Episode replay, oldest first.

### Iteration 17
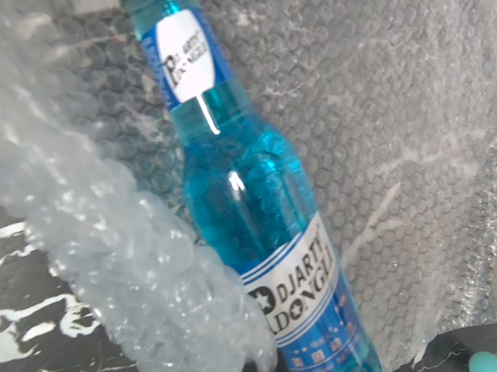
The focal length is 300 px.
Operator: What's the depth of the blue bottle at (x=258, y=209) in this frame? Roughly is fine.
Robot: 11cm, roughly.
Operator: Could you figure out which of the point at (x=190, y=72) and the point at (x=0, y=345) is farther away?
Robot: Probably the point at (x=0, y=345).

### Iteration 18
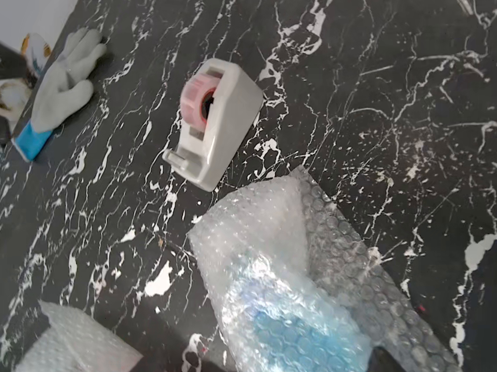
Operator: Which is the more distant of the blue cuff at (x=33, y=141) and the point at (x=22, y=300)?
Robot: The blue cuff at (x=33, y=141) is more distant.
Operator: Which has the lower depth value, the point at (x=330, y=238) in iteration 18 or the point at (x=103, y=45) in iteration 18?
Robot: The point at (x=330, y=238) in iteration 18 is nearer.
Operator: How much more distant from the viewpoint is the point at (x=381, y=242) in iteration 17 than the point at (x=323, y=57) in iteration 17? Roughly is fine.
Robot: Depth difference is 3cm.
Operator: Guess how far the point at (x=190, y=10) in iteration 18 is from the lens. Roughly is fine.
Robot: I'd estimate 43cm.
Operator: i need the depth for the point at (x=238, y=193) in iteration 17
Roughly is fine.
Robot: It's about 11cm away.
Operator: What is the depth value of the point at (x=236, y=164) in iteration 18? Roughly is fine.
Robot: Looks like 31cm.
